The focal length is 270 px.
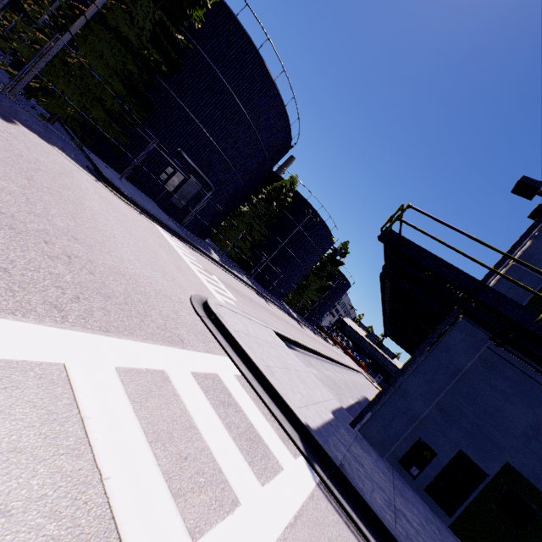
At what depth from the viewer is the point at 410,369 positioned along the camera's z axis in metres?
15.5

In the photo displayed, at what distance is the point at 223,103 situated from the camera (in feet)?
59.9

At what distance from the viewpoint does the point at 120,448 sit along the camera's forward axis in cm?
238

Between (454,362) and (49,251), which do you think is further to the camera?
(454,362)

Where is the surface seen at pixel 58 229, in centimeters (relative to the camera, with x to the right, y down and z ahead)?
(-387, -76, 493)

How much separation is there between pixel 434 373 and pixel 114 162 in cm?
1989

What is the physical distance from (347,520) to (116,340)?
450 centimetres

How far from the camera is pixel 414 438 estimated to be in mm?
8234

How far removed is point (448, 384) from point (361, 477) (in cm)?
455

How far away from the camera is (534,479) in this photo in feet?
23.1

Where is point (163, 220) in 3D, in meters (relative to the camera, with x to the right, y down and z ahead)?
(-5.72, -2.69, 14.48)

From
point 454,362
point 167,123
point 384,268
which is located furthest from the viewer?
point 167,123

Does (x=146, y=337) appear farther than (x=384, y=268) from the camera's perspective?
No

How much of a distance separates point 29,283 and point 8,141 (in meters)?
6.20

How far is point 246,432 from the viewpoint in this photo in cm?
415

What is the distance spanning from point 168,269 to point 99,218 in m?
2.30

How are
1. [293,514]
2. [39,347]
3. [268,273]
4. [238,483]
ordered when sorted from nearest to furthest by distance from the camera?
[39,347], [238,483], [293,514], [268,273]

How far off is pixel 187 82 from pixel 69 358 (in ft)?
63.7

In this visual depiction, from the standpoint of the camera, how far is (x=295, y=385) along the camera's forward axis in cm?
745

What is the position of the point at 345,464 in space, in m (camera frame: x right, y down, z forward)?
(1.47, 3.84, 5.38)

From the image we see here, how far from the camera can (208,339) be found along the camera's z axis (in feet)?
20.1

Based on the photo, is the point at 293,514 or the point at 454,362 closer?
the point at 293,514

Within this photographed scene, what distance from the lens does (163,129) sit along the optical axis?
17359mm
